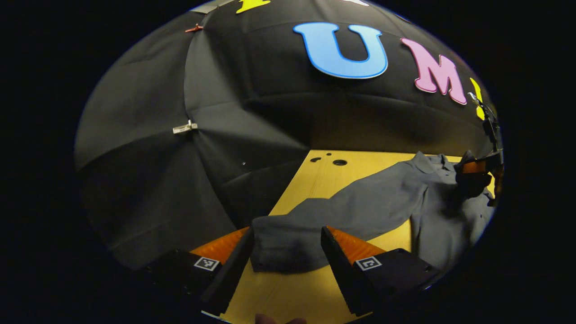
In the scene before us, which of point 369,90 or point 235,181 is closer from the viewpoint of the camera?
point 369,90

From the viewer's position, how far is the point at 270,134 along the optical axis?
1.905ft

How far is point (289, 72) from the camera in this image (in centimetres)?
40.8

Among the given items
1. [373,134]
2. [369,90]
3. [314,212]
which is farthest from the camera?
[373,134]

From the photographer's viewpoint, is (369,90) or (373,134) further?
(373,134)

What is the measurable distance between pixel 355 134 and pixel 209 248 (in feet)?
1.899

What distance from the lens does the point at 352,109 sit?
0.443 meters

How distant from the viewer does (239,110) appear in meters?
0.526

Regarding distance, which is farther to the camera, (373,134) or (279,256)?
(373,134)

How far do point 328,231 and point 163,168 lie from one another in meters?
0.507

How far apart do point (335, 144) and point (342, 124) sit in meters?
0.107

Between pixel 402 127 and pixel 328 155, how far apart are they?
0.347 metres

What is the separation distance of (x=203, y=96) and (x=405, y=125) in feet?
2.637

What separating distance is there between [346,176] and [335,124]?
239mm

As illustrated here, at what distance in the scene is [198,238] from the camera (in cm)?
42.4

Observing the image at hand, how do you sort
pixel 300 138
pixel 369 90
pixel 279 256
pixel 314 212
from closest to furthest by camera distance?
pixel 279 256, pixel 314 212, pixel 369 90, pixel 300 138

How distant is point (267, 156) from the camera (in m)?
0.605

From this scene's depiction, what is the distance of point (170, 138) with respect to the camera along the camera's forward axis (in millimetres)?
366

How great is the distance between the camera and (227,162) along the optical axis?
552 mm

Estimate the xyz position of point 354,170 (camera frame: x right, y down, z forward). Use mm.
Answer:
(215, 19, 425)

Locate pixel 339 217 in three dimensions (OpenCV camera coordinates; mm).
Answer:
(103, 115, 253)

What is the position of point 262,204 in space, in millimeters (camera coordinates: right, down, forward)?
(-114, 203, 637)

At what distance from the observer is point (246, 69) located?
0.429 metres
